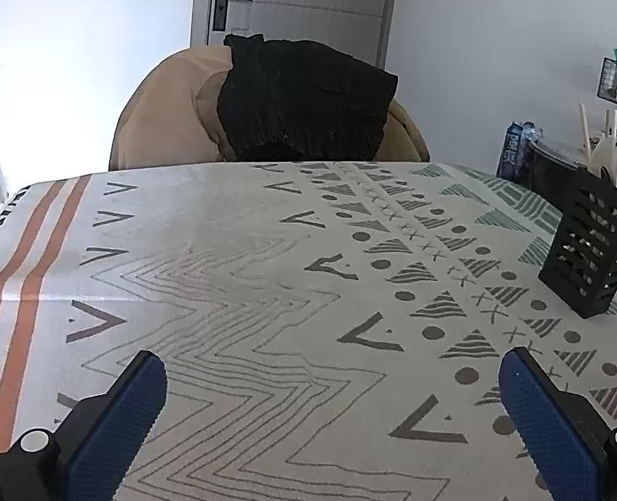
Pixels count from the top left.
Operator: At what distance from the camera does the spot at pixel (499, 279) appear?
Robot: ~0.370 metres
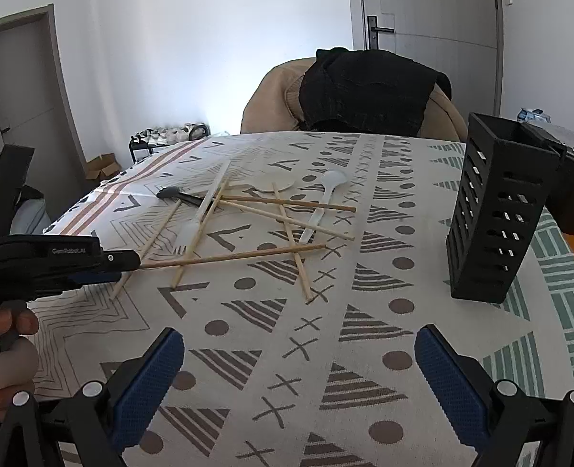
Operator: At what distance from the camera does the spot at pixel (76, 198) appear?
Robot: ~2.286 metres
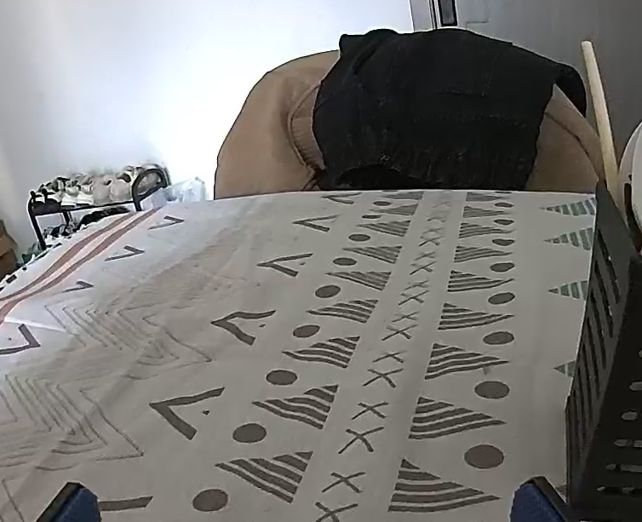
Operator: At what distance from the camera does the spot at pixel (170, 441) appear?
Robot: ~0.264 metres
